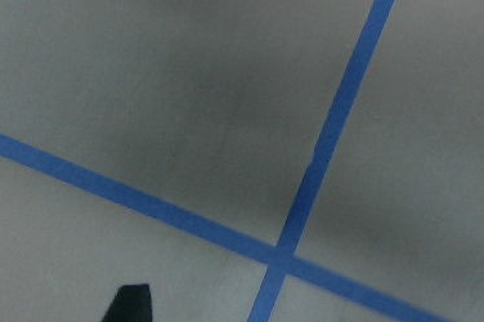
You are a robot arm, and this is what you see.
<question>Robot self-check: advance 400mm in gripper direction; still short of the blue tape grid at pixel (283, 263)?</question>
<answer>no</answer>
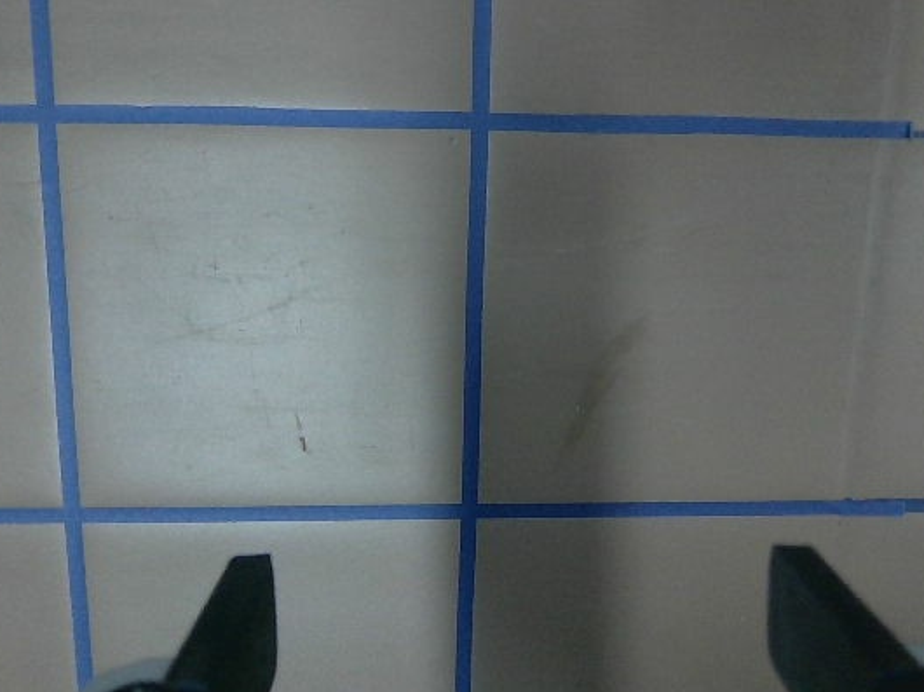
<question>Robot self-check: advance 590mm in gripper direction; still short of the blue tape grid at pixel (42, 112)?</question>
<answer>no</answer>
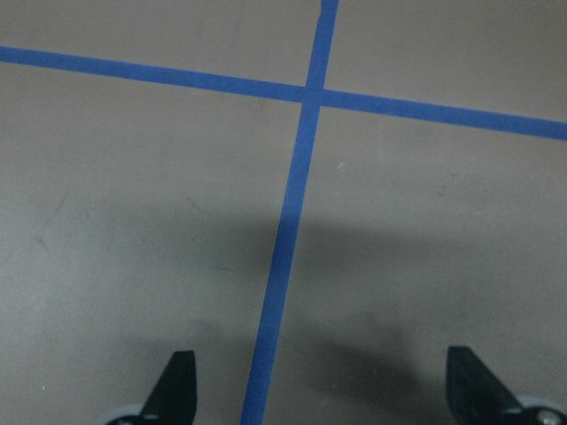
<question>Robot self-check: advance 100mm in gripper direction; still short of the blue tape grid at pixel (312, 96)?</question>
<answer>no</answer>
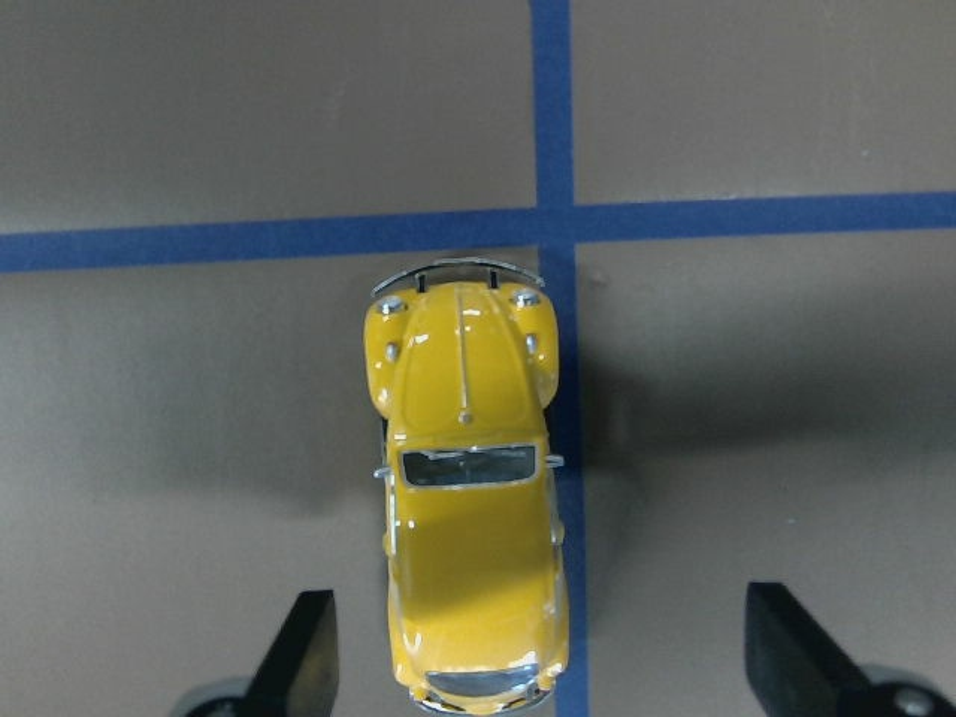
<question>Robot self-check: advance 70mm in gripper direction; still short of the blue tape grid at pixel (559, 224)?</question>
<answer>no</answer>
